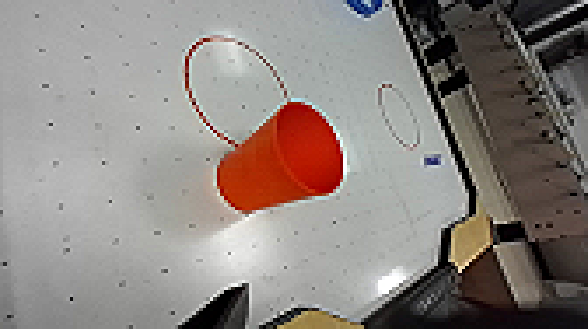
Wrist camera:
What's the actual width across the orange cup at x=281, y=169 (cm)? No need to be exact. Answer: Around 5 cm across.
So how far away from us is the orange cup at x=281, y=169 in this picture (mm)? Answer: 203 mm from the camera.
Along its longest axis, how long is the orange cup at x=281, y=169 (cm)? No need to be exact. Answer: Around 10 cm long.
